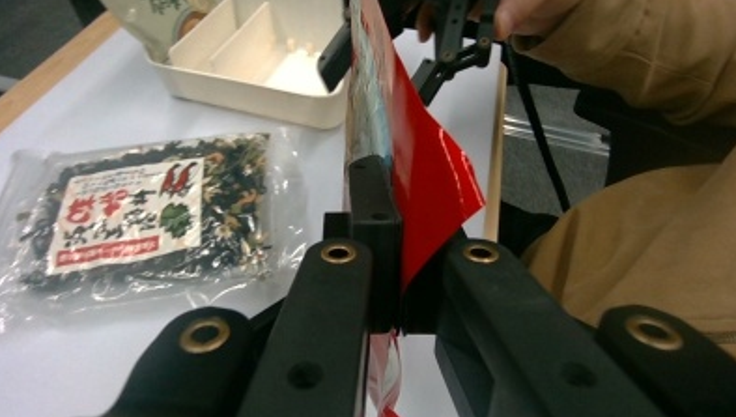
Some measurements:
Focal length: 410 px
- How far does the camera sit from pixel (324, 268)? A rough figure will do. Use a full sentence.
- From the viewpoint of this photo, pixel (324, 268) is 7 cm away.
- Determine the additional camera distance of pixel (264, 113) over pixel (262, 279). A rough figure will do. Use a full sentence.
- Compared with pixel (262, 279), pixel (264, 113) is farther from the lens by 12 cm.
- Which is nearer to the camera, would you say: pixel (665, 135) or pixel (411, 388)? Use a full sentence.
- For pixel (665, 135) versus pixel (411, 388), closer to the camera is pixel (411, 388).
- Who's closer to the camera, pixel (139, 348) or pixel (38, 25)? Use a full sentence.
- Checking pixel (139, 348) against pixel (38, 25), the one with less depth is pixel (139, 348).
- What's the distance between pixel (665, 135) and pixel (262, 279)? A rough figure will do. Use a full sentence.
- From pixel (665, 135) to pixel (262, 279) it is 42 cm.
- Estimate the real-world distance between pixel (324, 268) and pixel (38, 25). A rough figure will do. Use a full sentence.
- Taking depth into account, pixel (324, 268) and pixel (38, 25) are 230 cm apart.
